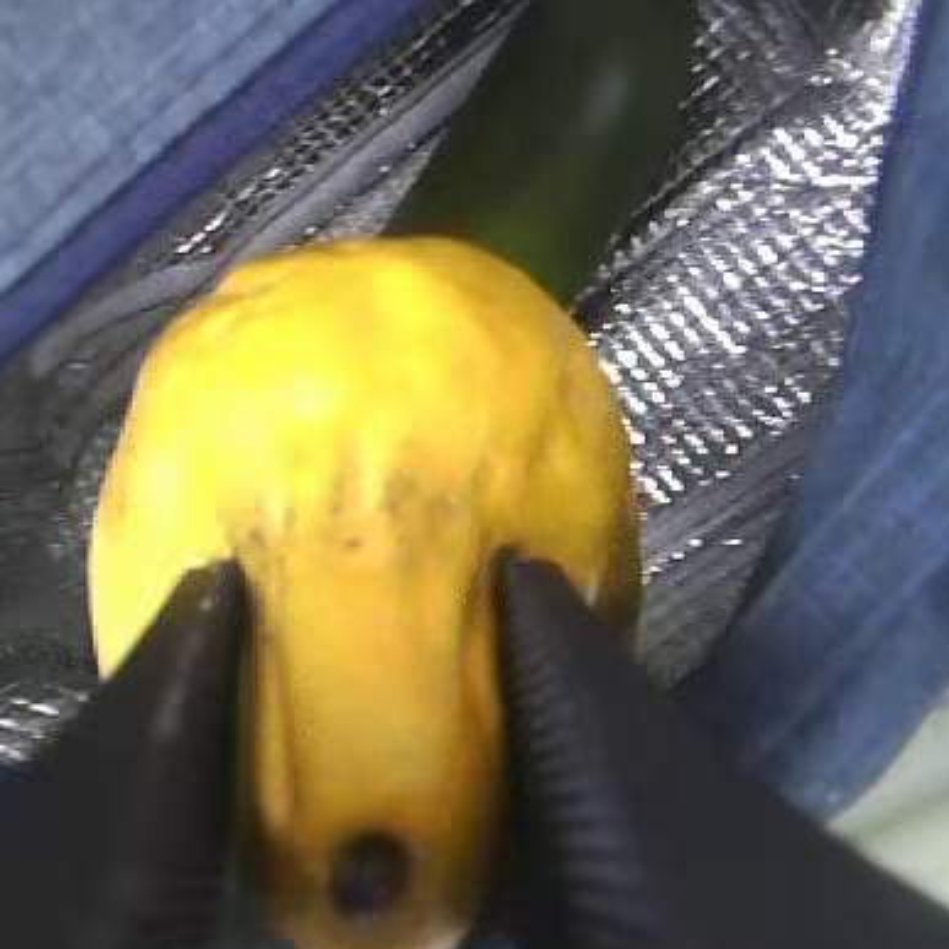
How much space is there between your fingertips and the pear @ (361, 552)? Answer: ~1.9 cm
